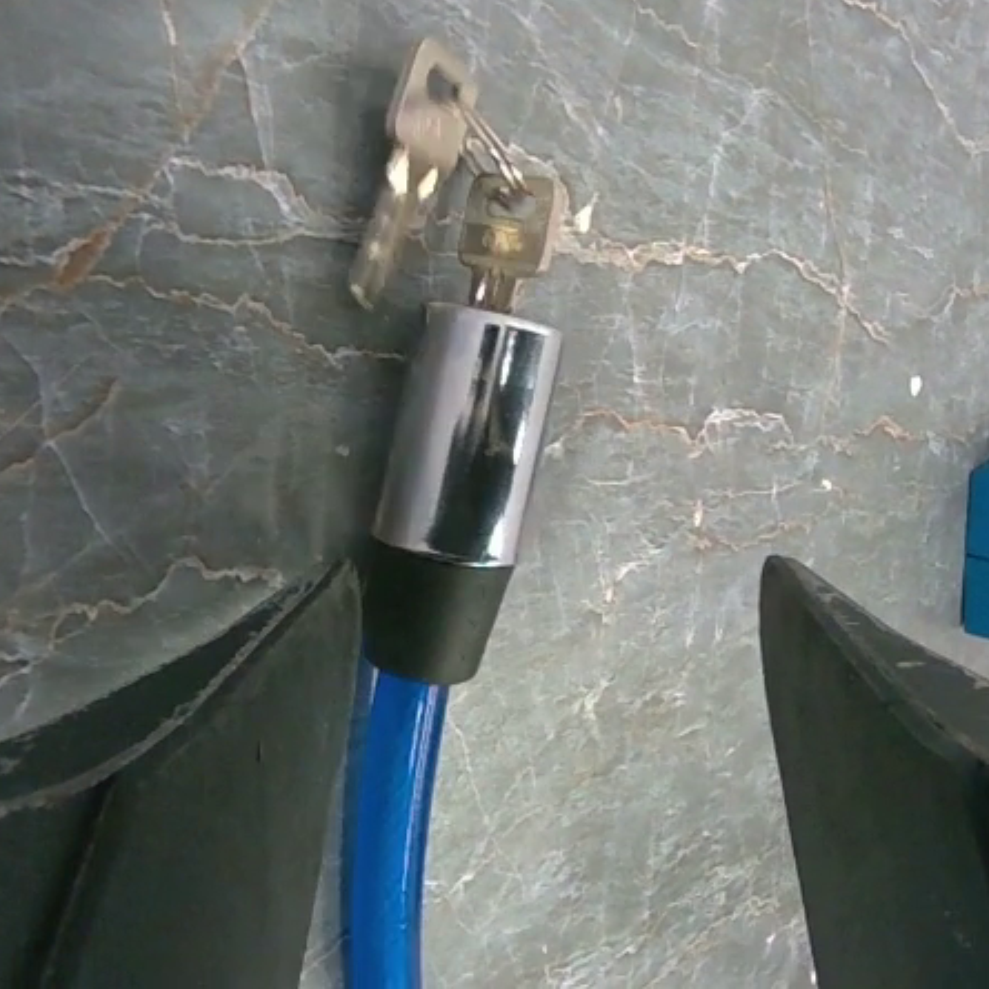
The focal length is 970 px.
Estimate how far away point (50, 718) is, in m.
0.132
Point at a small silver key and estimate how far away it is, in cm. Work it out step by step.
Position in the image: (425, 121)
Opposite edges: (388, 279), (446, 48)
Size in pixels = √((446 − 388)² + (279 − 48)²) = 238 px
True size ≈ 3.9 cm
Distance = focal length × true size ÷ size in pixels = 970 × 3.9 ÷ 238 = 15.9 cm
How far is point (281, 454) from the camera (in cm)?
15.0
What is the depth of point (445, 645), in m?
0.154
